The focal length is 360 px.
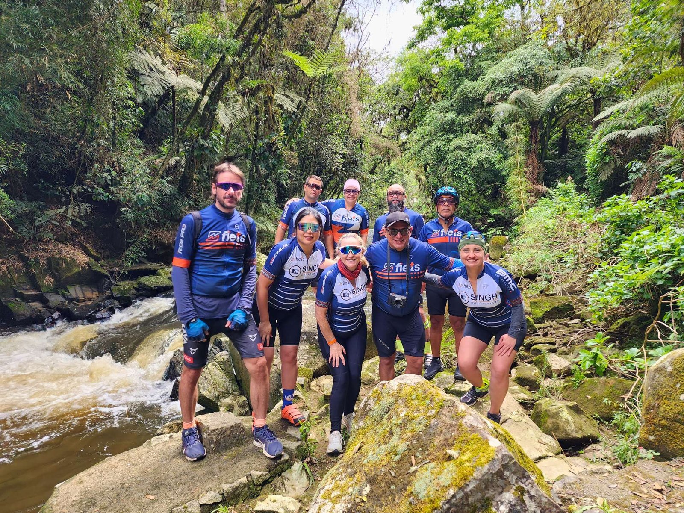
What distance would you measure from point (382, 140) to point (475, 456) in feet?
77.5

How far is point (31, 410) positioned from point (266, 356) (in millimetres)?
5229

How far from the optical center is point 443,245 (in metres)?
4.93

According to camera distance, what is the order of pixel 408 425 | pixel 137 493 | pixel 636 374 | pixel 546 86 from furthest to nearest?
pixel 546 86
pixel 636 374
pixel 137 493
pixel 408 425

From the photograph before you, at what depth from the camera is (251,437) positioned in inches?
153

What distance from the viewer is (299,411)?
14.6ft

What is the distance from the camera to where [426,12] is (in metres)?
21.8

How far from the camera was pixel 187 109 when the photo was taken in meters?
14.3

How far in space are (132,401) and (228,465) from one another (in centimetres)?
437

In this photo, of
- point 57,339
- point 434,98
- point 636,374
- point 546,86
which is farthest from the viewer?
point 434,98

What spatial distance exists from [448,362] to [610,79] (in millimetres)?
11522

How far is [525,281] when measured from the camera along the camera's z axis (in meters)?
9.59

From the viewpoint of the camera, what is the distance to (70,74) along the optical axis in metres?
8.66

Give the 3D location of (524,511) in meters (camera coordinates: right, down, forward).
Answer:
(0.91, 1.26, 1.76)

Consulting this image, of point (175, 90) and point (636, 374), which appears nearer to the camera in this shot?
point (636, 374)

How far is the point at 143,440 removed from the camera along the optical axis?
5531 mm

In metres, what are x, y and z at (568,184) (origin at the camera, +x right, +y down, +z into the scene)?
(8.34, -2.64, 13.10)

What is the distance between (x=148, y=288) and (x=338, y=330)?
10520 mm

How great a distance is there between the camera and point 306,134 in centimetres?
1725

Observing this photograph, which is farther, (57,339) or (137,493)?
(57,339)

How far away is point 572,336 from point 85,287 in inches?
498

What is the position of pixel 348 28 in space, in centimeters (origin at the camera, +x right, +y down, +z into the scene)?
(28, -1023, 1598)

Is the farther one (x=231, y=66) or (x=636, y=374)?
(x=231, y=66)
